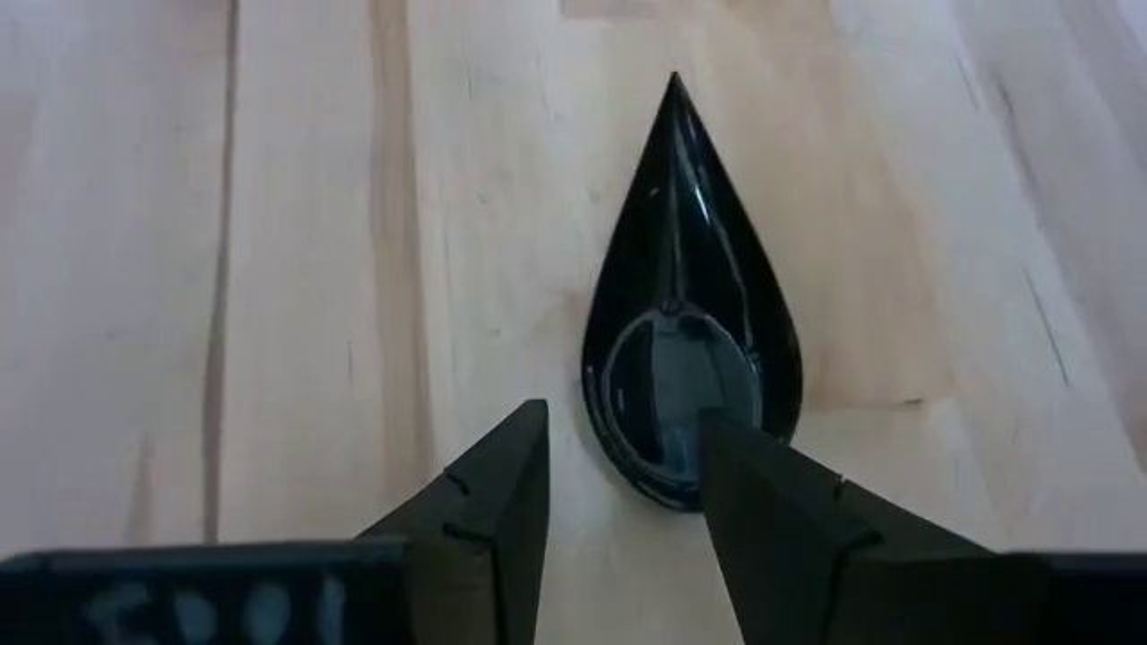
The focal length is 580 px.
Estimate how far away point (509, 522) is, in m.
0.068
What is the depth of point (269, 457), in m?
0.121
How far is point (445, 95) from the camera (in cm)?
15.4
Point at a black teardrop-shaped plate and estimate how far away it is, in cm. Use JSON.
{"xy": [690, 350], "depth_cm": 12.4}
